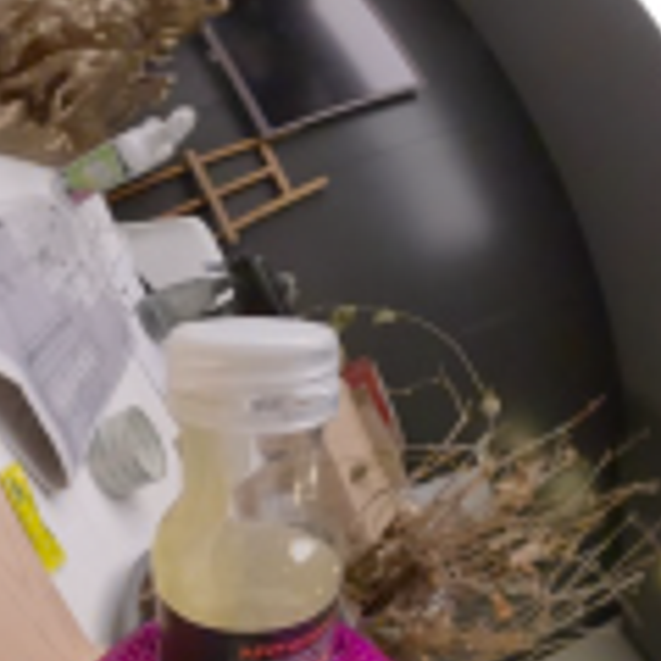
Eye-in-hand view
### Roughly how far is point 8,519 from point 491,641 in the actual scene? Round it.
Best guess: 42 centimetres.

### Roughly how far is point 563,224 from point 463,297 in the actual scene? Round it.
Best guess: 80 centimetres.

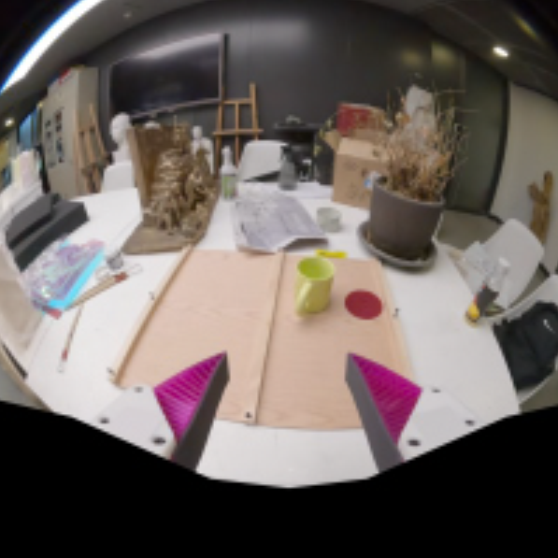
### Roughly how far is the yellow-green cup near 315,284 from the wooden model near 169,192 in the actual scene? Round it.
Best guess: 53 centimetres.

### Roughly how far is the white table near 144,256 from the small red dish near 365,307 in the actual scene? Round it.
Best guess: 65 centimetres.

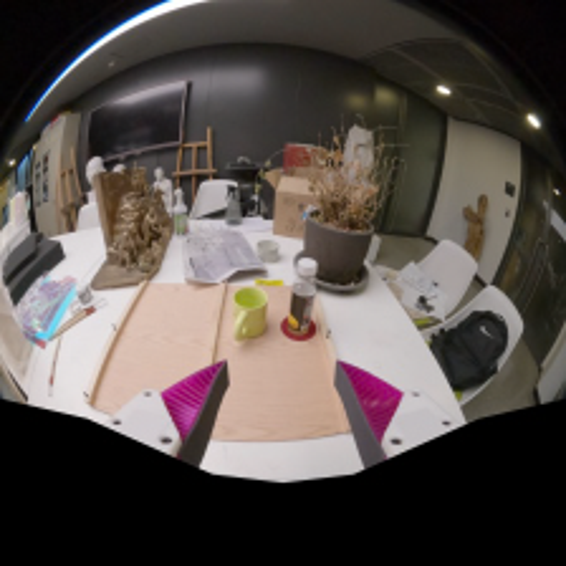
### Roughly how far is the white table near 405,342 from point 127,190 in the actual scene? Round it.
Best guess: 117 centimetres.

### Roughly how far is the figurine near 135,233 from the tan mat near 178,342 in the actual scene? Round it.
Best guess: 46 centimetres.

